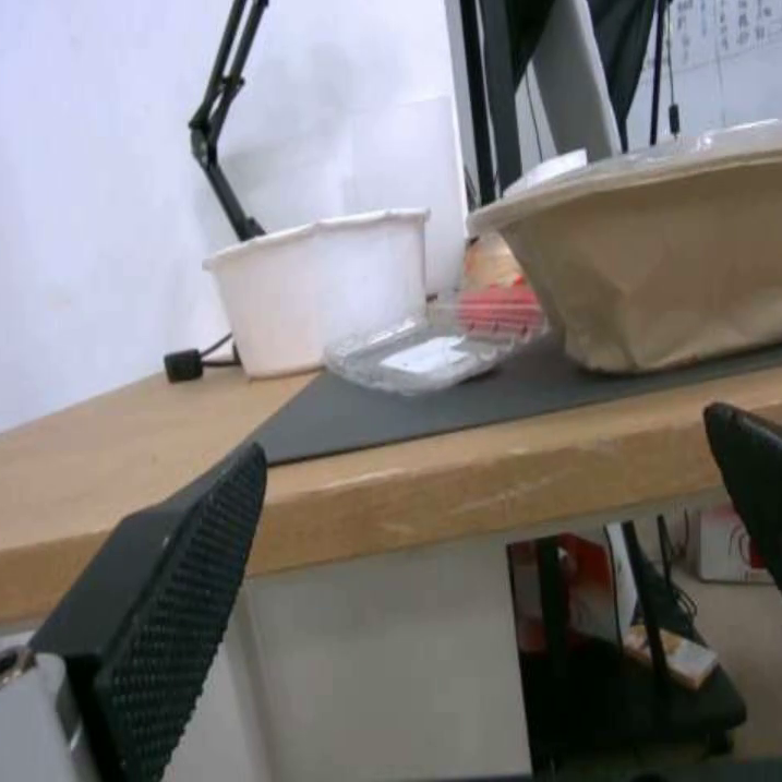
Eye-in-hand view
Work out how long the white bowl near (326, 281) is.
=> 7.3 inches
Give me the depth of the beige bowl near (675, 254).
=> 8.2 inches
